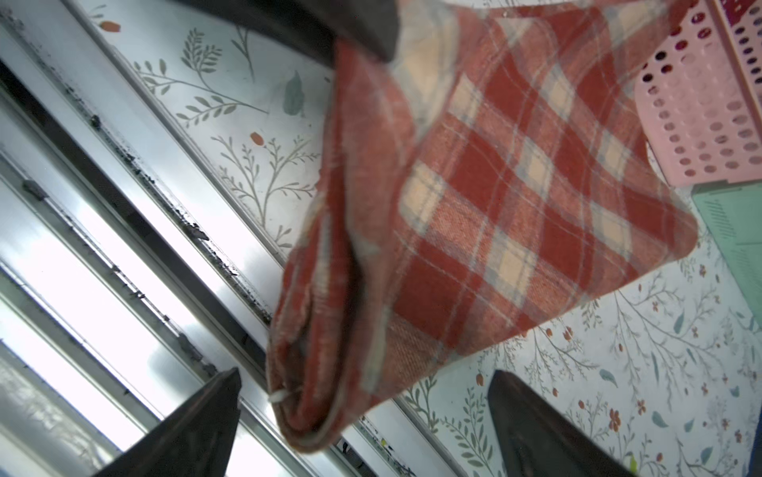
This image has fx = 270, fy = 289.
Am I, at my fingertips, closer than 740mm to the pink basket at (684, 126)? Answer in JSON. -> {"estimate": true}
